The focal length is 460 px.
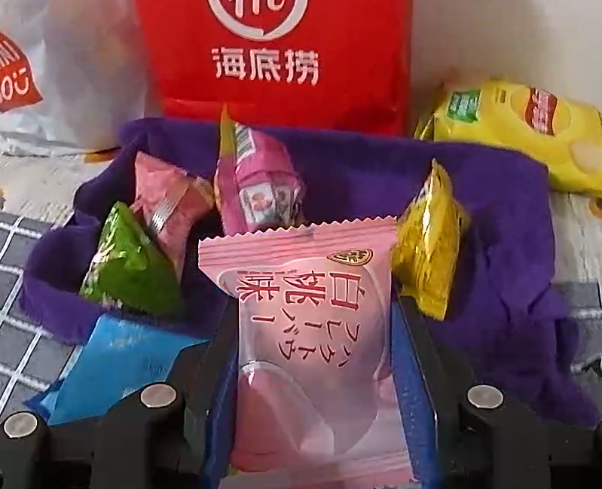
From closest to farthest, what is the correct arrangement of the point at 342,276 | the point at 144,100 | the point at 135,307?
the point at 342,276
the point at 135,307
the point at 144,100

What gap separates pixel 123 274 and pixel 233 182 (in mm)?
90

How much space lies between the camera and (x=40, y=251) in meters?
0.30

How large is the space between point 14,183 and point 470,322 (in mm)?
444

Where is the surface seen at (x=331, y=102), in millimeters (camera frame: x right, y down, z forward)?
(24, -113, 359)

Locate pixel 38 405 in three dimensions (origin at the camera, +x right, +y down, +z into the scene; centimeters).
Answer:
(-16.8, 10.8, 25.3)

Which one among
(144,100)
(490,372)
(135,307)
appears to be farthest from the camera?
(144,100)

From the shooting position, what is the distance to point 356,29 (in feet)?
1.01

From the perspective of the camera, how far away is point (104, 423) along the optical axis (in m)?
0.07

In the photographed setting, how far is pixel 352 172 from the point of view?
1.226ft

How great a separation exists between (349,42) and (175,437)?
0.31m

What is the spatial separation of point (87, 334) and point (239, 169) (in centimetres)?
14.5

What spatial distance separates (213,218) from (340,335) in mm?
241

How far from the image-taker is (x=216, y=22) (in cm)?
33.8

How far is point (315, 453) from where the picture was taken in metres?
0.10

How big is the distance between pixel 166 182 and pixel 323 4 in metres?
0.17

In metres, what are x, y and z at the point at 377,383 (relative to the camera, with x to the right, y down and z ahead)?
(0.018, 0.033, 0.106)

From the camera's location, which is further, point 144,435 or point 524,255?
point 524,255

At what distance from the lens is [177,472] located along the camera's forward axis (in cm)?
6.8

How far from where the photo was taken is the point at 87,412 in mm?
194

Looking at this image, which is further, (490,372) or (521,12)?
(521,12)

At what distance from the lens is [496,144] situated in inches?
13.62
